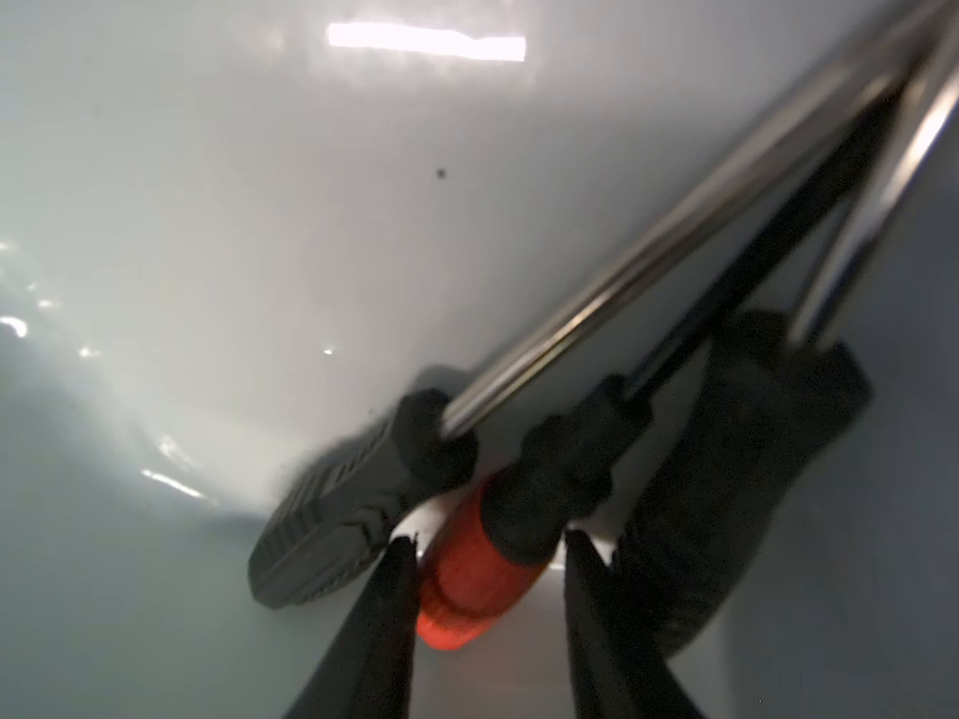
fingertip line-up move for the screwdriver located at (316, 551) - 4cm to the left; 1cm up
